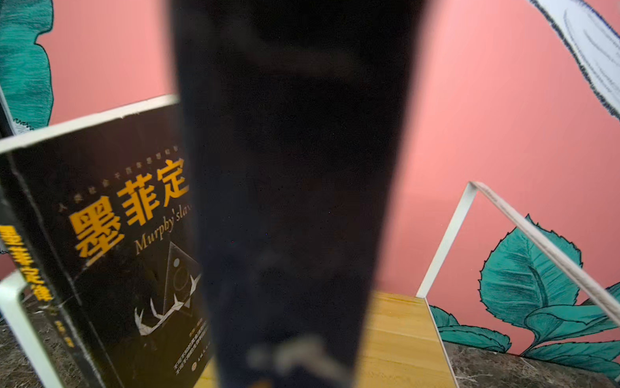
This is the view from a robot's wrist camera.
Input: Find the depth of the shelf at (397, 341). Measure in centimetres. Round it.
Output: approx. 29 centimeters
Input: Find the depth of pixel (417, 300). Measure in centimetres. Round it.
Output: approx. 34 centimeters
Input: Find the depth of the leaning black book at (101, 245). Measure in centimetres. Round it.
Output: approx. 13 centimeters
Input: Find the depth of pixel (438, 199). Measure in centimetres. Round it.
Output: approx. 46 centimeters
